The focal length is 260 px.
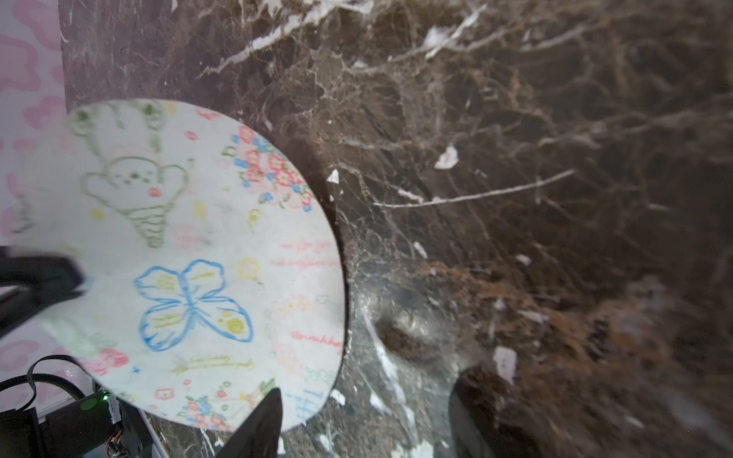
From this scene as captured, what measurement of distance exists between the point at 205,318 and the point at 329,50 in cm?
14.0

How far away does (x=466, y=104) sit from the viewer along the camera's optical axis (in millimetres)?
86

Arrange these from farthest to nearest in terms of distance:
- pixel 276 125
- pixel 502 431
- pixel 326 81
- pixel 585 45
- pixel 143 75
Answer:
1. pixel 143 75
2. pixel 276 125
3. pixel 326 81
4. pixel 502 431
5. pixel 585 45

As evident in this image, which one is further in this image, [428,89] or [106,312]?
[106,312]

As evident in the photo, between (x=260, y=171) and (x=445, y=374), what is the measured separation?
0.113 meters

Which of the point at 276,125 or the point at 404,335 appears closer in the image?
the point at 404,335

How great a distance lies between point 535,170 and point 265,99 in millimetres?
133

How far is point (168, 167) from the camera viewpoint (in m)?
0.117

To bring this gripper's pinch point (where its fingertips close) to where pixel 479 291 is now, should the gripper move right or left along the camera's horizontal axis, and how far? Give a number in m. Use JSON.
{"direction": "right", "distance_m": 0.036}

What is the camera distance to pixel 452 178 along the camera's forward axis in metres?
0.091

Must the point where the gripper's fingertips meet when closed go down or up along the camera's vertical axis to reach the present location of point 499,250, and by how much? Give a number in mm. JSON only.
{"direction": "up", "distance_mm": 44}

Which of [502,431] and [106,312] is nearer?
[502,431]

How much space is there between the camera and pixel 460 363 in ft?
0.314

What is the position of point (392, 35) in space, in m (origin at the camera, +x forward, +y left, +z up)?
(0.098, -0.011, 0.069)

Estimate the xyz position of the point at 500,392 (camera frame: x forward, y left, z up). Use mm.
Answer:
(89, -48, -53)

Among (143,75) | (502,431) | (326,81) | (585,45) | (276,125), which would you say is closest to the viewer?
(585,45)

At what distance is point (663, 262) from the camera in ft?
0.213

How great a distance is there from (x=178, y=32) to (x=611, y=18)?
24.5 centimetres

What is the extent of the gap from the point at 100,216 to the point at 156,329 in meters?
0.059

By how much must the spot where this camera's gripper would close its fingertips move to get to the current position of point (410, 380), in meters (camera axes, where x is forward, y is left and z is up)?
(0.014, -0.015, -0.008)

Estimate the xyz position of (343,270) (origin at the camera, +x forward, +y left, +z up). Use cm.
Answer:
(12.2, 0.9, -1.8)

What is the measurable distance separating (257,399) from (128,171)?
0.131 meters

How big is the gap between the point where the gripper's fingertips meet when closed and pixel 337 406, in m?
0.055

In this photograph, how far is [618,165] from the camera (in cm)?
6.8

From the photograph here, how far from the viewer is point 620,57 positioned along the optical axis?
65 millimetres

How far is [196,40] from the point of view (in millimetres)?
173

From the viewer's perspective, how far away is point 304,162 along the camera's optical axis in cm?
12.9
